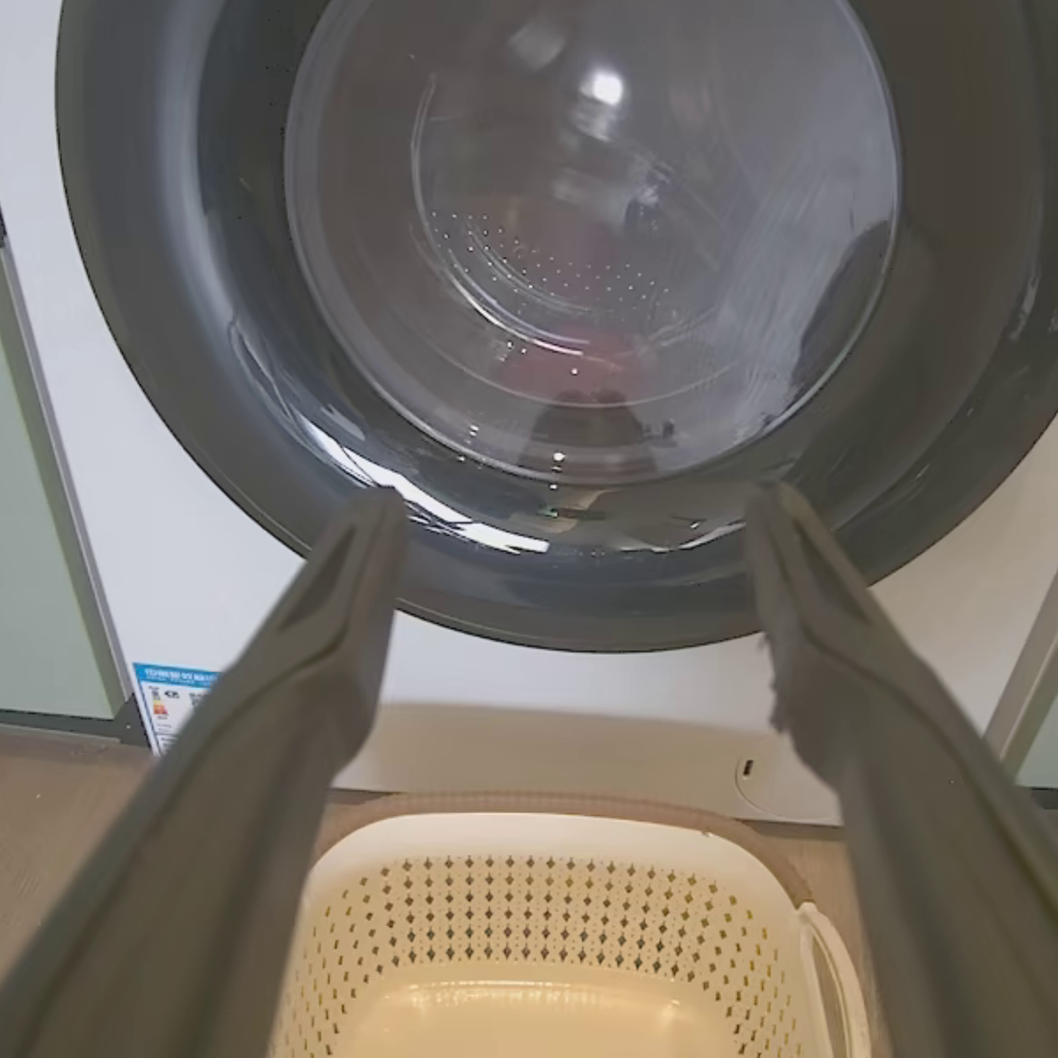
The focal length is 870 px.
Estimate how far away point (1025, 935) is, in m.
0.06
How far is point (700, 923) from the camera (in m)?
0.54
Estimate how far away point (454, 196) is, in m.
0.45
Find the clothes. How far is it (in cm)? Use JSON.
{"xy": [554, 365], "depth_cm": 49.1}
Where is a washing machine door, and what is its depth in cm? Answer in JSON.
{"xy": [607, 166], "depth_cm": 43.3}
